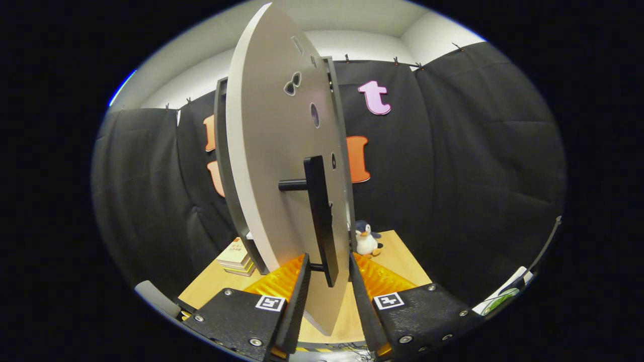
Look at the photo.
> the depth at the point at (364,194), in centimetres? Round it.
94 cm
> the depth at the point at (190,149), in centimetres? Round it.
75 cm
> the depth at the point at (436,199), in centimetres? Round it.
86 cm
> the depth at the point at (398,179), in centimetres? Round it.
89 cm
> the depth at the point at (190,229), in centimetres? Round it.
79 cm
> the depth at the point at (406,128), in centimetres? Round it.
81 cm
